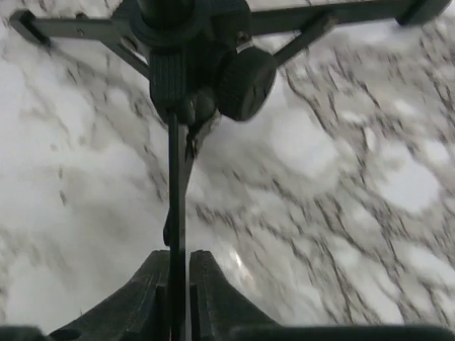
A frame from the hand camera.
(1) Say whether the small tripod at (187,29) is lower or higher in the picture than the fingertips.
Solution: higher
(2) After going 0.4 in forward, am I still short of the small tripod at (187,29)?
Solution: yes
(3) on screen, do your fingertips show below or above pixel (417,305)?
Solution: above
